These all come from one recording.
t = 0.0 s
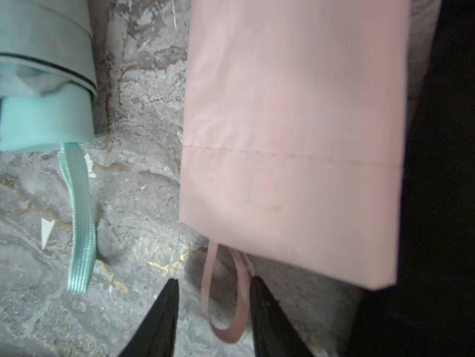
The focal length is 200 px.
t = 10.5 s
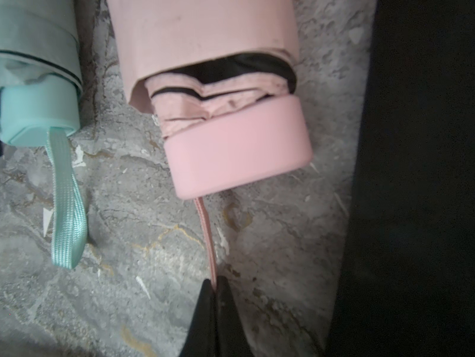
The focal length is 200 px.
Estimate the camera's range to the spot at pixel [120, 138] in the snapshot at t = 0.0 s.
105 millimeters
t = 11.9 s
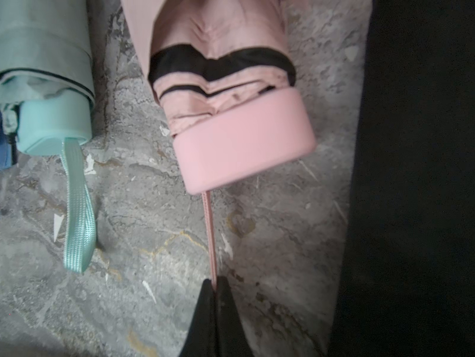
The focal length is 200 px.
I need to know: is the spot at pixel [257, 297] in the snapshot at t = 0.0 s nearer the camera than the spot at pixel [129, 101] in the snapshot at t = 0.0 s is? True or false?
true
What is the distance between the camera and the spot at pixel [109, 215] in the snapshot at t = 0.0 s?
109 millimeters
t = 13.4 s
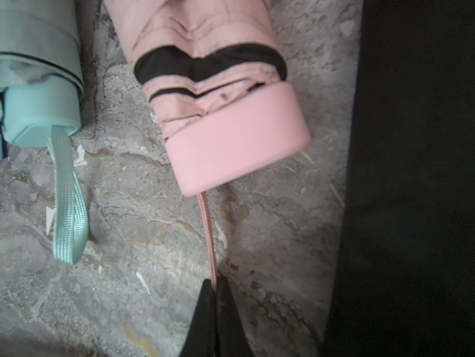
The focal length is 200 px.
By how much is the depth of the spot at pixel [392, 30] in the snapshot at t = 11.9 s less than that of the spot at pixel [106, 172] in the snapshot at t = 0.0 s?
23 millimeters
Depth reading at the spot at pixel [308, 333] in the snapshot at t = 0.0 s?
103 millimeters
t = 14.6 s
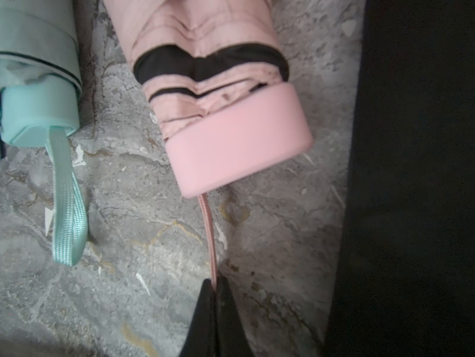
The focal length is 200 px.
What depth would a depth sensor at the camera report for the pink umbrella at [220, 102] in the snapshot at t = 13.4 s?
68 millimeters
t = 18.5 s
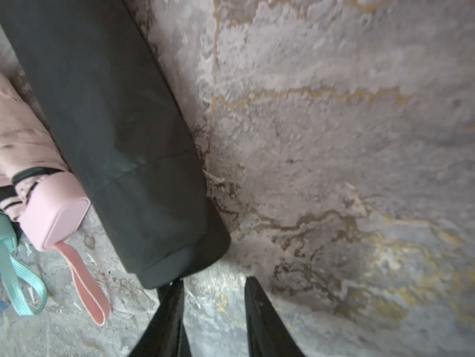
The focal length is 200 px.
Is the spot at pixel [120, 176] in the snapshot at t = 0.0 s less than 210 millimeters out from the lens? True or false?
true
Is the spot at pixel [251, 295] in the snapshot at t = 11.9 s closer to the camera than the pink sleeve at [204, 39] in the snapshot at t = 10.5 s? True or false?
false
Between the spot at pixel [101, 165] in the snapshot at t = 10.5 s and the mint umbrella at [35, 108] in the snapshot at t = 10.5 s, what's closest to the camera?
the mint umbrella at [35, 108] in the snapshot at t = 10.5 s
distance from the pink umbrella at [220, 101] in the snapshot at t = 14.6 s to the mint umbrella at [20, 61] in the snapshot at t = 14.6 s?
101 millimeters
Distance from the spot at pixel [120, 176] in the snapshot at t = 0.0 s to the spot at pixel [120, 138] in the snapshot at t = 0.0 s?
20 millimeters
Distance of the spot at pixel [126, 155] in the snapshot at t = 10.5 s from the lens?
110 millimeters
